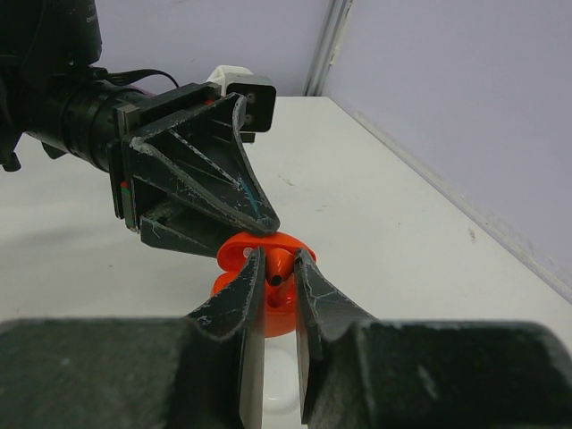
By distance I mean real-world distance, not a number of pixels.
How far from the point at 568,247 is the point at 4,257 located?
2.138ft

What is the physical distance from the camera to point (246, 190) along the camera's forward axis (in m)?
0.182

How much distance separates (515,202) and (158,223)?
516mm

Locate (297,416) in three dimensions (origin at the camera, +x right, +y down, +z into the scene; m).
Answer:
(0.009, 0.160, 0.277)

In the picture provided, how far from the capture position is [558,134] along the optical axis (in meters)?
0.448

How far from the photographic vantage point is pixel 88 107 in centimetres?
21.0

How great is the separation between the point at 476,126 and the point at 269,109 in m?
0.400

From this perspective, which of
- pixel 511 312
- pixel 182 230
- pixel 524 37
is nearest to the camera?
pixel 182 230

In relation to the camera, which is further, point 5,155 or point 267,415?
point 267,415

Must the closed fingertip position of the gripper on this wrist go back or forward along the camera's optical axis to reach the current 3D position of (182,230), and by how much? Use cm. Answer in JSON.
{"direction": "forward", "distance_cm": 3.8}

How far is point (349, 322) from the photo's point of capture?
7.4 cm

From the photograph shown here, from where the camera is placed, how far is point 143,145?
167 mm

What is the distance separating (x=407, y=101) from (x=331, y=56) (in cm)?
22.9

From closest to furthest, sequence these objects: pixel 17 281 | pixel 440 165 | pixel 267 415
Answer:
1. pixel 267 415
2. pixel 17 281
3. pixel 440 165

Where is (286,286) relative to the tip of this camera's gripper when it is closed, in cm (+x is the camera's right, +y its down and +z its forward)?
(0.2, 1.3, -0.2)

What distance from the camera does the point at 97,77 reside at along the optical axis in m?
0.223

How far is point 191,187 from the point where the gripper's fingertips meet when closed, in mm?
56

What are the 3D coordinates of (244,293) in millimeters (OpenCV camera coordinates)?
(-11, 21, 94)

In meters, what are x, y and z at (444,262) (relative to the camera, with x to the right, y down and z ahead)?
(0.213, 0.063, 0.466)

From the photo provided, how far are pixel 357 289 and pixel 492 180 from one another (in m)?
0.304

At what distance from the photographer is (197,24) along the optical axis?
606 mm

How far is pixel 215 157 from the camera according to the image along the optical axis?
0.643 ft

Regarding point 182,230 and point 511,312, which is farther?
point 511,312

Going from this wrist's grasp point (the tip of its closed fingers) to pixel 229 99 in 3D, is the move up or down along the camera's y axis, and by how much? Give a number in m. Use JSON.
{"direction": "up", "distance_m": 0.093}

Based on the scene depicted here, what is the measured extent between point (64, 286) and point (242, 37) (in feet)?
1.795

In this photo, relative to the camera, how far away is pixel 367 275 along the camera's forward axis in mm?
412

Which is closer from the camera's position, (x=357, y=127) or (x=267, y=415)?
(x=267, y=415)
